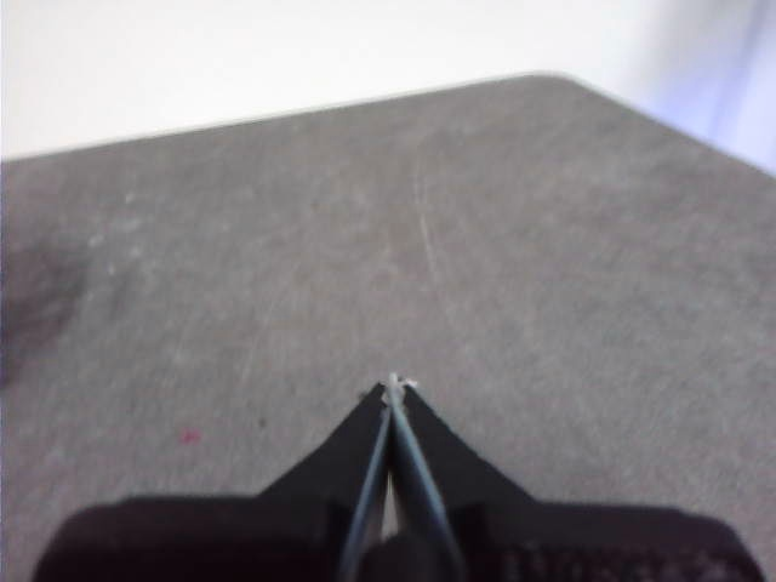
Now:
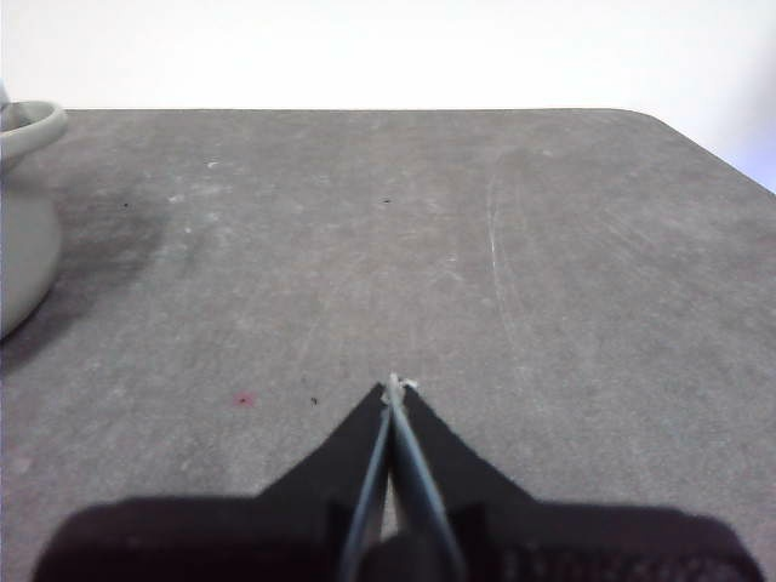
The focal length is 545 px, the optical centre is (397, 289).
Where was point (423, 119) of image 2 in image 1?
[342, 115]
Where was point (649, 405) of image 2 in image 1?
[590, 361]
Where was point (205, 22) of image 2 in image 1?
[98, 53]
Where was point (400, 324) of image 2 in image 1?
[341, 327]
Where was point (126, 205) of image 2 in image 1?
[44, 256]
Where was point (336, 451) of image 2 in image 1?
on the gripper
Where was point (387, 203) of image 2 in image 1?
[315, 206]
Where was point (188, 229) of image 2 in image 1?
[112, 270]
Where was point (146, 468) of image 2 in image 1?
hidden
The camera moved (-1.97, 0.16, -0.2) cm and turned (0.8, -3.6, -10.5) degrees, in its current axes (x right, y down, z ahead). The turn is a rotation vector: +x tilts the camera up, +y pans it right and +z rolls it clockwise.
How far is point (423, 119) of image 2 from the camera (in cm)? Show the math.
In image 1: (342, 115)
Lens distortion: small
With the camera's turn undone = (342, 115) rotated by (-0.8, 3.6, 10.5) degrees = (408, 120)
Shift in x = 408 - 423 = -15 px
Pixels from centre = 408 - 397 = 11 px
Depth = (focal length × move right - pixels from centre × move ahead) / shift = (545 × (-1.97) - 11 × (-0.2)) / (-15) = (-1073.65 - (-2.2)) / (-15) = -1071.45 / (-15) = 71.4 cm
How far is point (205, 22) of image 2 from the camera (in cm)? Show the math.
In image 1: (98, 53)
Lens distortion: small
With the camera's turn undone = (98, 53) rotated by (-0.8, 3.6, 10.5) degrees = (188, 23)
Shift in x = 188 - 205 = -17 px
Pixels from centre = 188 - 397 = -209 px
Depth = (focal length × move right - pixels from centre × move ahead) / shift = (545 × (-1.97) - (-209) × (-0.2)) / (-17) = (-1073.65 - 41.8) / (-17) = -1115.45 / (-17) = 65.6 cm
